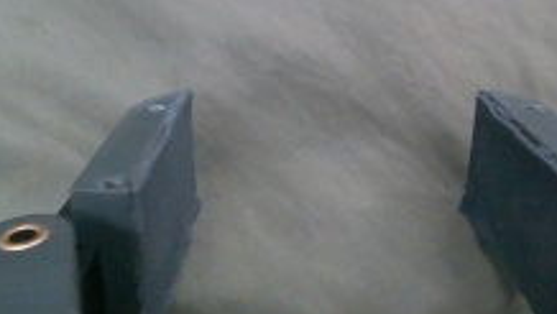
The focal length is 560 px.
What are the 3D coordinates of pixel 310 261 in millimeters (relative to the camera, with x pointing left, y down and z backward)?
(-6, 18, -99)

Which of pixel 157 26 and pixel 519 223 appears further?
pixel 157 26

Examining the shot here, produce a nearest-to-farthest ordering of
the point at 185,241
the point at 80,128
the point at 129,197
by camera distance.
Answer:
the point at 129,197, the point at 185,241, the point at 80,128

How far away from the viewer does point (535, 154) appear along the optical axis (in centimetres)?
7.8

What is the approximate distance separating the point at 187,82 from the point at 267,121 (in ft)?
0.070

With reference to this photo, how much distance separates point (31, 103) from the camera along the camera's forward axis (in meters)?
0.124

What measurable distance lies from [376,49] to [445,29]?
1.9 cm

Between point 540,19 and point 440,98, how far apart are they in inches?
1.74

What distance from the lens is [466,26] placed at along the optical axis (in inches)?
5.52

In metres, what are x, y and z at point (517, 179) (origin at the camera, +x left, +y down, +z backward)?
(-0.036, 0.003, -0.084)

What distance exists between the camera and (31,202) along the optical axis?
0.111 meters

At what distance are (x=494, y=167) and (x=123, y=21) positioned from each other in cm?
9.4

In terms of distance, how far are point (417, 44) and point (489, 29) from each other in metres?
0.020

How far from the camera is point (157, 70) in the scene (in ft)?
0.421

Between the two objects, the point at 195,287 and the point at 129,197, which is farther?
the point at 195,287

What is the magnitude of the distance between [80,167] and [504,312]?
0.084 meters

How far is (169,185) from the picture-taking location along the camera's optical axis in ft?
0.280

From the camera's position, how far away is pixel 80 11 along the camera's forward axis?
14.1 cm

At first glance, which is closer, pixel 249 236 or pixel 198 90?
pixel 249 236

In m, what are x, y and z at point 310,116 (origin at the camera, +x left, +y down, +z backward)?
(-0.008, -0.010, -0.129)

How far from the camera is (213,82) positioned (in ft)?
0.408

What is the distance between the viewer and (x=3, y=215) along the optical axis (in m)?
0.110

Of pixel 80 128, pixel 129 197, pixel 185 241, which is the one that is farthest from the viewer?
pixel 80 128
